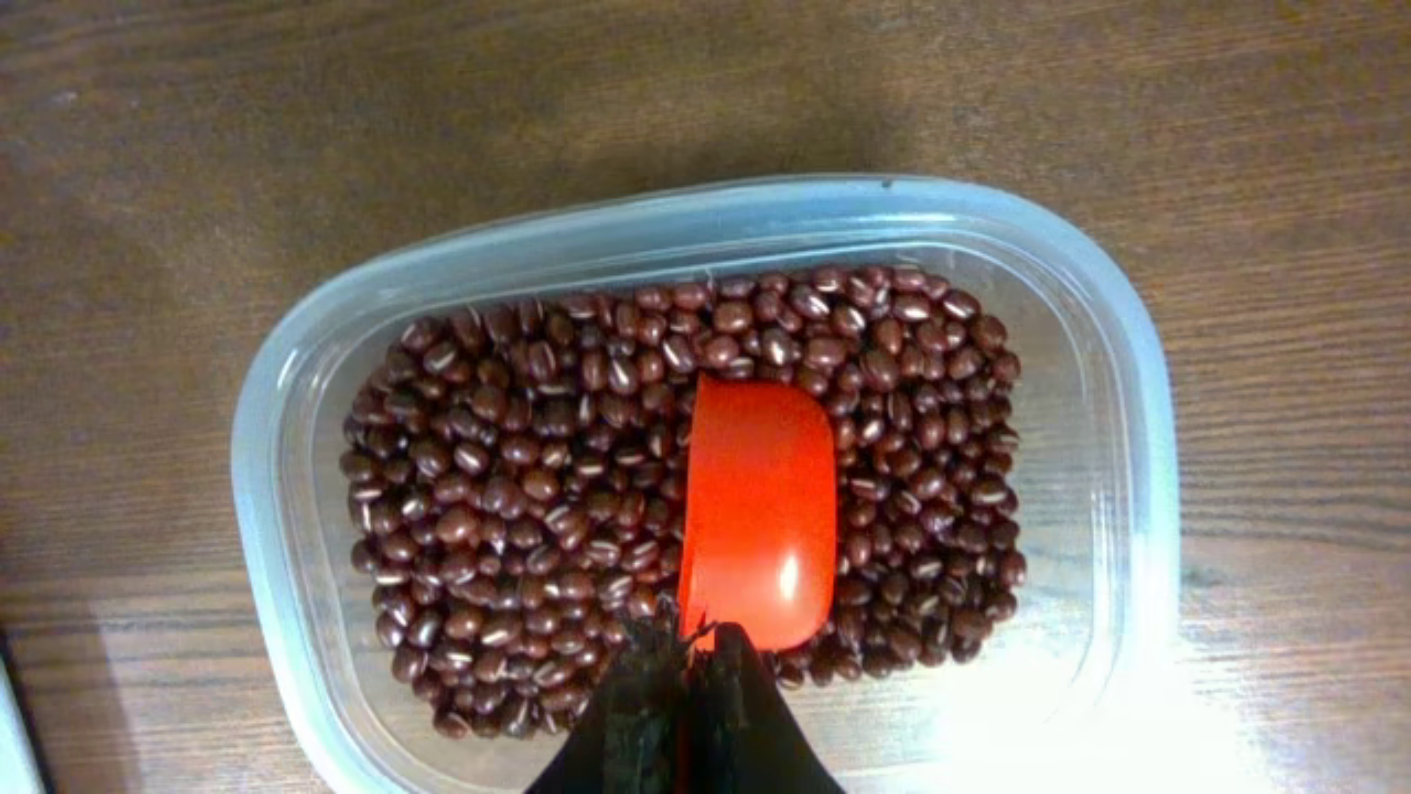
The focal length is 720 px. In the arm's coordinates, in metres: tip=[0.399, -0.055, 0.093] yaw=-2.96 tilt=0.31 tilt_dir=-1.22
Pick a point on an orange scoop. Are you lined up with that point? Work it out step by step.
Orange scoop: pixel (761, 488)
Where the gripper would land: (708, 572)
Offset right in the picture ≈ 0.009 m
Offset up in the picture ≈ 0.014 m
Picture right, in the arm's axes = (cos(yaw), sin(yaw)) = (cos(-2.96), sin(-2.96)) = (-0.984, -0.181)
Picture up, in the arm's axes = (-sin(yaw), cos(yaw)) = (0.181, -0.984)
Move = offset right * picture right + offset up * picture up = 0.009 * (-0.984, -0.181) + 0.014 * (0.181, -0.984) = (-0.006, -0.015) m
New position = tip + move = (0.399, -0.055) + (-0.006, -0.015) = (0.393, -0.070) m
Distance to move = sqrt((-0.006)^2 + (-0.015)^2) = 0.016 m
Lined up (within 0.02 m)? 0.016 < 0.02, so yes
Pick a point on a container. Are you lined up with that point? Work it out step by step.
Container: pixel (933, 728)
Where the gripper would land: (708, 572)
Offset right in the picture ≈ 0.062 m
Offset up in the picture ≈ -0.073 m
Picture right, in the arm's axes = (cos(yaw), sin(yaw)) = (cos(-2.96), sin(-2.96)) = (-0.984, -0.181)
Picture up, in the arm's axes = (-sin(yaw), cos(yaw)) = (0.181, -0.984)
Move = offset right * picture right + offset up * picture up = 0.062 * (-0.984, -0.181) + (-0.073) * (0.181, -0.984) = (-0.074, 0.061) m
New position = tip + move = (0.399, -0.055) + (-0.074, 0.061) = (0.325, 0.006) m
Distance to move = sqrt((-0.074)^2 + 0.061^2) = 0.096 m
Lined up (within 0.02 m)? 0.096 >= 0.02, so no
